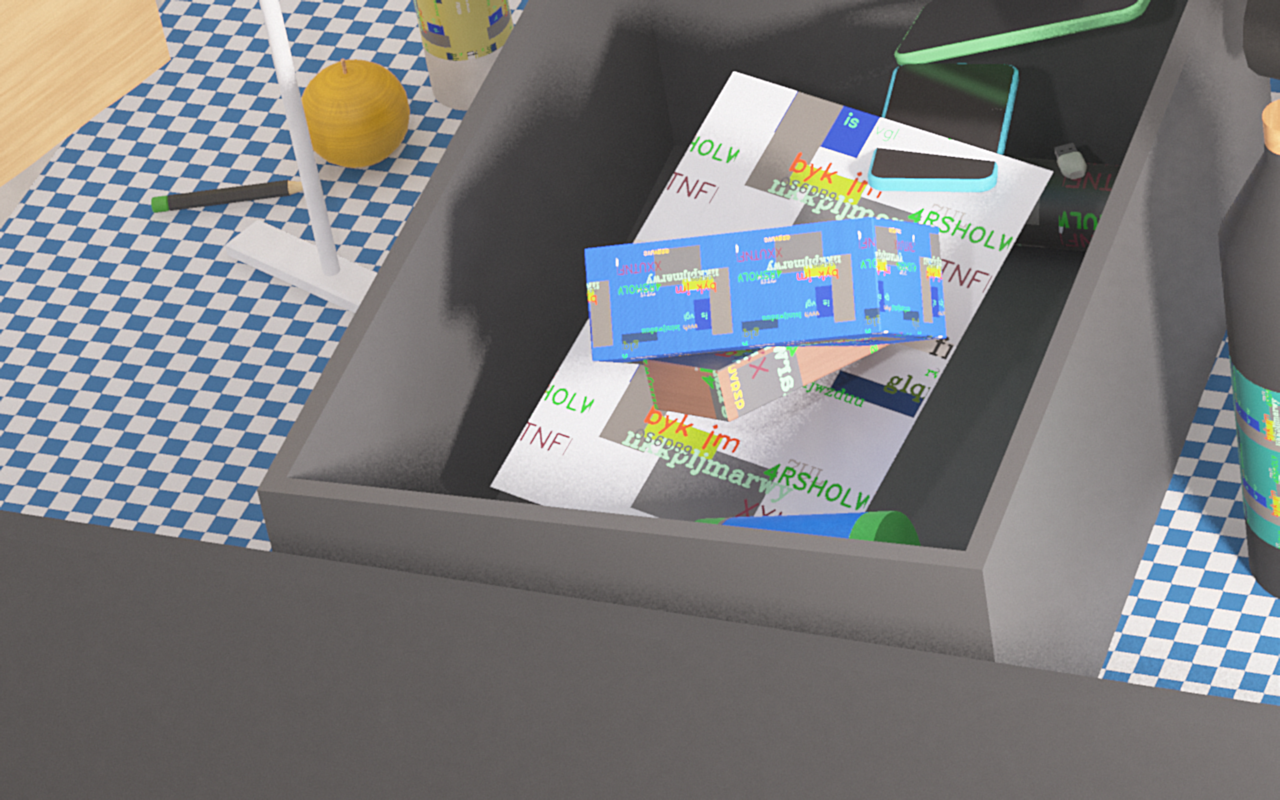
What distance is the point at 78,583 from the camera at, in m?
The point at 78,583 sits about 2.73 metres away.

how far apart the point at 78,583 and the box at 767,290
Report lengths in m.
That's roughly 0.40 metres.

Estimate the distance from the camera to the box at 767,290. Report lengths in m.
Roughly 2.81 metres from the viewpoint.

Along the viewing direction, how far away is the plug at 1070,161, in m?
Close to 3.16 metres.

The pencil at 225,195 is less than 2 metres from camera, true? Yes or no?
no

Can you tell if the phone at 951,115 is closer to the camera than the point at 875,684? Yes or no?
no

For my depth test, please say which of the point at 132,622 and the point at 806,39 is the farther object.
The point at 806,39 is farther.

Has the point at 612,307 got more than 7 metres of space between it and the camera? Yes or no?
no

